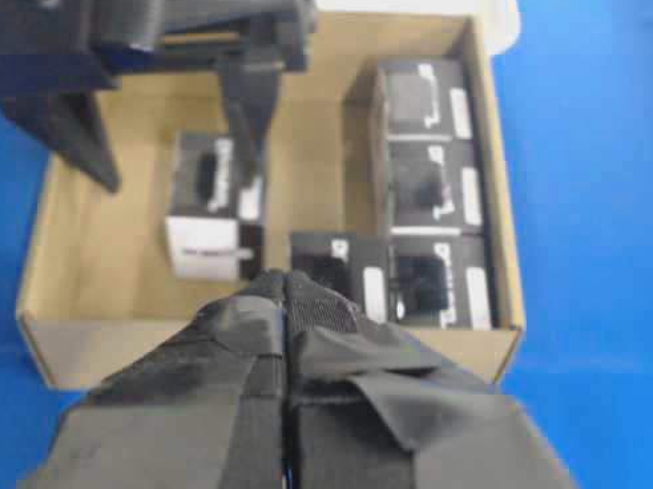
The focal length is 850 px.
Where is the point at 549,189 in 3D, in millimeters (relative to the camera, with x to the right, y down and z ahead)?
(128, -32, 489)

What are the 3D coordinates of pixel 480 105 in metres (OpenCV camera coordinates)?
(0.081, -0.073, 0.449)

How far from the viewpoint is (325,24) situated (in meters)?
0.47

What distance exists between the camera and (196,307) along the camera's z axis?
0.43 meters

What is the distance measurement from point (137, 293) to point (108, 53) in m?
0.17

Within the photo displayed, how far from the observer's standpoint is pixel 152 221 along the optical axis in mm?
457

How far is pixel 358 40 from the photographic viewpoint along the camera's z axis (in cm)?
48.4

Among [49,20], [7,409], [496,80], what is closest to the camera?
[49,20]

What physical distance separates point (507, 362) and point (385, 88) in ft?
0.55

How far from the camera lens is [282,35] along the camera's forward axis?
1.163 feet

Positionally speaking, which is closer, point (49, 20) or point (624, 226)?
point (49, 20)

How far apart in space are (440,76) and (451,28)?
0.104 ft

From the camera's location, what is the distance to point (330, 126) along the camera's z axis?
19.95 inches

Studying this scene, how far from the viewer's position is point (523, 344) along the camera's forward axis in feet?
1.41

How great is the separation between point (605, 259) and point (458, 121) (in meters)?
0.11

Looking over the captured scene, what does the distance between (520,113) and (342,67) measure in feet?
0.37

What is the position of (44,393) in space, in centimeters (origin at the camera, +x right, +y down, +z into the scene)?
(-13.4, 7.1, 39.6)

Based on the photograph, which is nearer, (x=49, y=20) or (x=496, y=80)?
(x=49, y=20)

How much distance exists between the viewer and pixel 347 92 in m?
0.51

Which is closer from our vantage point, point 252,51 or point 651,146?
point 252,51

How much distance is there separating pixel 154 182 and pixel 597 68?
290mm

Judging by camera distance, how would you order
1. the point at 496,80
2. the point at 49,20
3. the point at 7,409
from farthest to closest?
the point at 496,80 → the point at 7,409 → the point at 49,20

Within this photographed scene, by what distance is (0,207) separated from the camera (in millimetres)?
454
